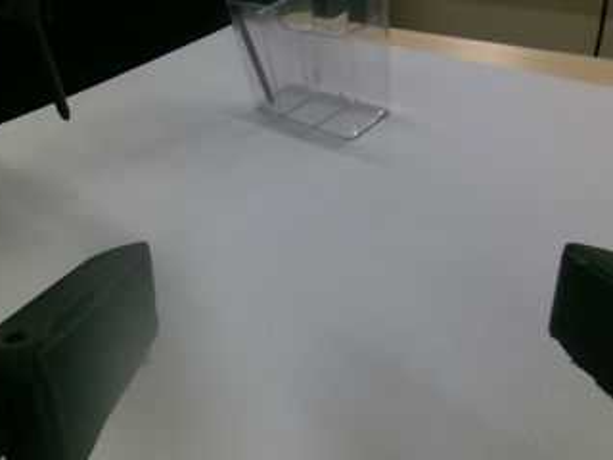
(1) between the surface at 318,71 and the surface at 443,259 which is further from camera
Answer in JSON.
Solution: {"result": "surface at 318,71"}
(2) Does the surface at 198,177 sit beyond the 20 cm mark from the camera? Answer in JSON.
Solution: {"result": true}
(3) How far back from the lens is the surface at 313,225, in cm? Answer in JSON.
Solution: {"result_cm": 27.6}
